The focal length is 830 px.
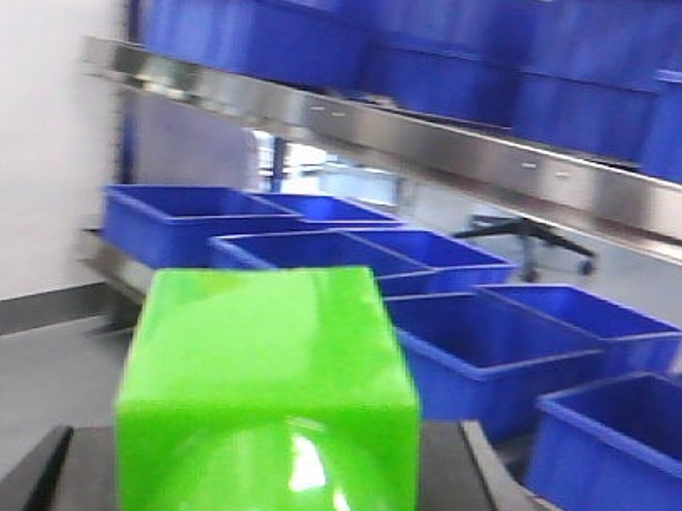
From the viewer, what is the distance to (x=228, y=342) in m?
0.098

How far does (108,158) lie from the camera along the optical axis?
8.142 feet

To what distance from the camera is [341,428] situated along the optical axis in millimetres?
85

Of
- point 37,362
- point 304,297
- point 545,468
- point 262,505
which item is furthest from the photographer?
point 37,362

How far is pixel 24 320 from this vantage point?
8.365 ft

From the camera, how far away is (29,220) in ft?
7.893

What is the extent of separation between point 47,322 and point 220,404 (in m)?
2.693

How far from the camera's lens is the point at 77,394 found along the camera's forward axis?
2.304 m

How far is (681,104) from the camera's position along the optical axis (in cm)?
111.3

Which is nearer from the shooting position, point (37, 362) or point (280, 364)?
point (280, 364)

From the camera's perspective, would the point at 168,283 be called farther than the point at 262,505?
Yes

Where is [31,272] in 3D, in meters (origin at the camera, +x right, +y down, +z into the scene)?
(-0.954, 0.053, 2.472)

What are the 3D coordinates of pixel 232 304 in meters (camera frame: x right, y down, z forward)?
(-0.015, 0.007, 0.109)

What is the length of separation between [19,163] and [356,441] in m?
2.451

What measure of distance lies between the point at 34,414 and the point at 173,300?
89.31 inches

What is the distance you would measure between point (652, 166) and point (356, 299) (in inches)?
42.17

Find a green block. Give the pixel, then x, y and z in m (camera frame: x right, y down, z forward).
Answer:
(267, 382), at (-0.008, 0.013, 0.087)

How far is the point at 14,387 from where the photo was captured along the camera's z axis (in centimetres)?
229.5
